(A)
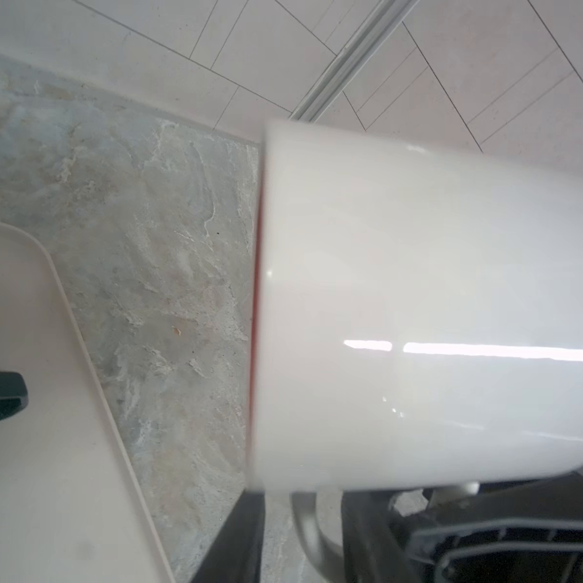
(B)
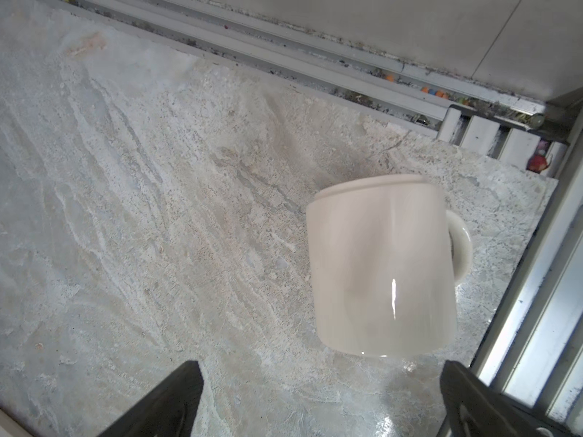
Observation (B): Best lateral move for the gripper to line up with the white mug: right.
